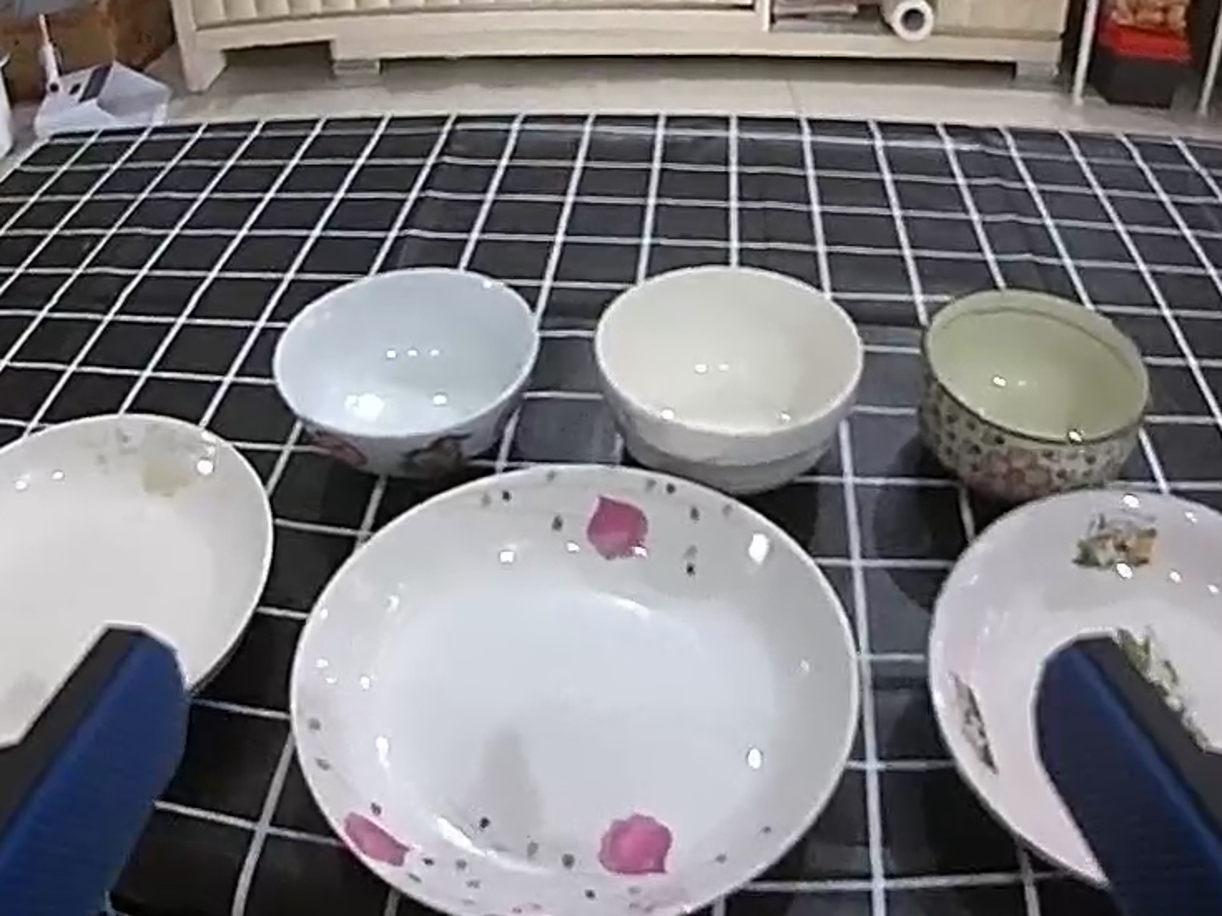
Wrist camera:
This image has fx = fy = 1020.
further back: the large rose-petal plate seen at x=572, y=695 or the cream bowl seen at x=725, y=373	the cream bowl
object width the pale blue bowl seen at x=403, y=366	10.8 centimeters
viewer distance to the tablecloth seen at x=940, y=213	58.9 centimeters
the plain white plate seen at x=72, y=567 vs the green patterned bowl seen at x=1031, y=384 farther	the green patterned bowl
